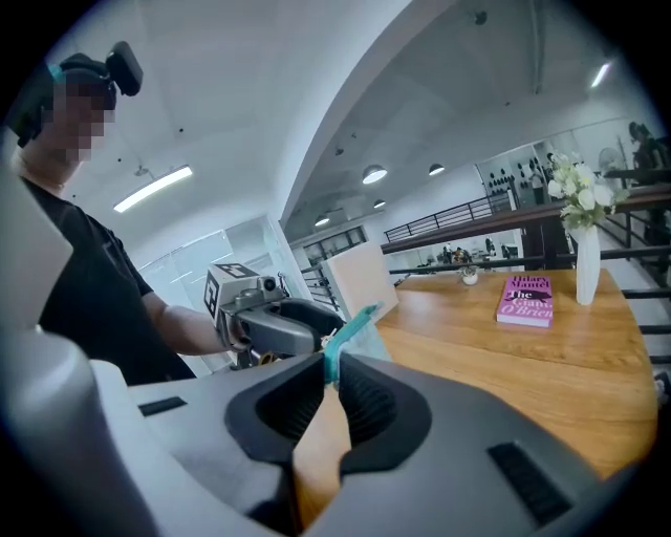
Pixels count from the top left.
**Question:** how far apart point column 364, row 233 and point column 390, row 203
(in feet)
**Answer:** 5.5

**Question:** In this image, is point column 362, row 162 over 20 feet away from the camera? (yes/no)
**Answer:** no

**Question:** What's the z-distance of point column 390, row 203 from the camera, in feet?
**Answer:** 19.7

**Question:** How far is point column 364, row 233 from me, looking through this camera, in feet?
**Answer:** 20.3

